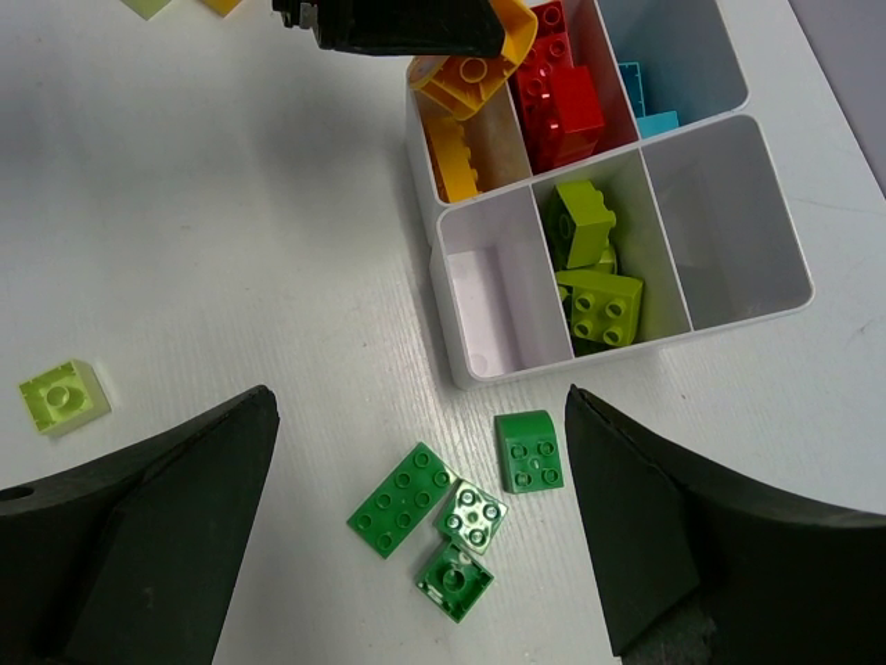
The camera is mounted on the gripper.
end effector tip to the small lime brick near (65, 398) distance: 0.260 meters.
